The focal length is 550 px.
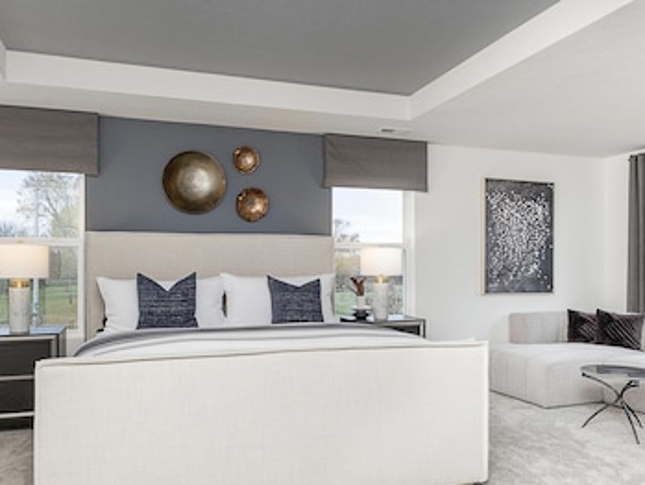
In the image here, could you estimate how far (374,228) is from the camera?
5.50 metres

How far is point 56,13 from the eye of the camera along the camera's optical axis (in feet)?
10.4

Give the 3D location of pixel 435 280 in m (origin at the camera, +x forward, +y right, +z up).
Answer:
(5.62, 1.12, -0.39)

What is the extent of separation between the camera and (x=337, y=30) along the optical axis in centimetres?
347

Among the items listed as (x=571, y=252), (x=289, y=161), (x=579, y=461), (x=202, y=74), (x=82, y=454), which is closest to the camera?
(x=82, y=454)

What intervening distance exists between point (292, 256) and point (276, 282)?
556 millimetres

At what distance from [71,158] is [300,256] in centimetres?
205

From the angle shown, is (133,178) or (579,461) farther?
(133,178)

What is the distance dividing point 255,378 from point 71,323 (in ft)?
8.80

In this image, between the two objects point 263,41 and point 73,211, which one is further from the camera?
point 73,211

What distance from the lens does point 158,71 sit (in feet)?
13.1

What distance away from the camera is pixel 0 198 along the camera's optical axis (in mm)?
4275

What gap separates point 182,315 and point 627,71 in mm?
3377

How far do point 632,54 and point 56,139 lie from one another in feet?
13.0

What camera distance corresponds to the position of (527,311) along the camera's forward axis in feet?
19.6

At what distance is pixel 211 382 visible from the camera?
7.43 feet

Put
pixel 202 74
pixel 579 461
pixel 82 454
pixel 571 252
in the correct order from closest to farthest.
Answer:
pixel 82 454 < pixel 579 461 < pixel 202 74 < pixel 571 252

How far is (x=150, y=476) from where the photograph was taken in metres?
2.16

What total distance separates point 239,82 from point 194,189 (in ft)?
3.20

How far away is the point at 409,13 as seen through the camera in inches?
129

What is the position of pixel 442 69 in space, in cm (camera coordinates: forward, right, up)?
(416, 87, 126)

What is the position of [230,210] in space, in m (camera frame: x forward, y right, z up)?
(4.81, -0.82, 0.28)

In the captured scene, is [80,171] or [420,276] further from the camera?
[420,276]
